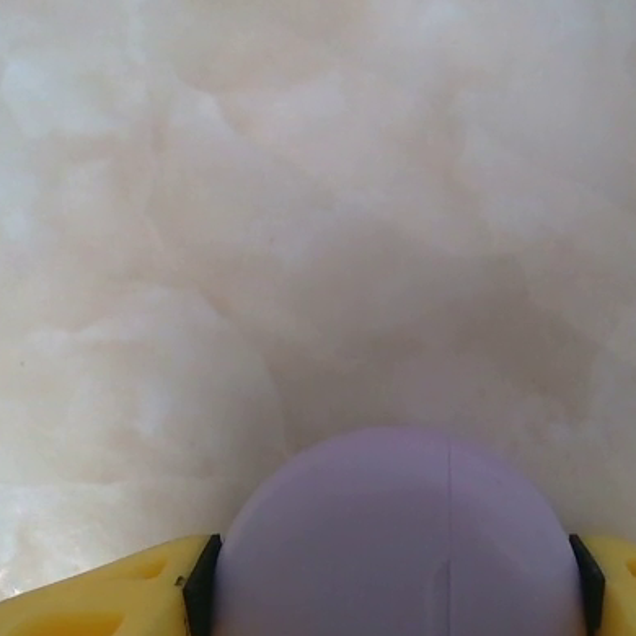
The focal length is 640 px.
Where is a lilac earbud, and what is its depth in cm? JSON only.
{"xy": [398, 571], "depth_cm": 7.7}
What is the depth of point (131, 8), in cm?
9.9
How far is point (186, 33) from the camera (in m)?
0.098
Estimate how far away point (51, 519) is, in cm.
10.0
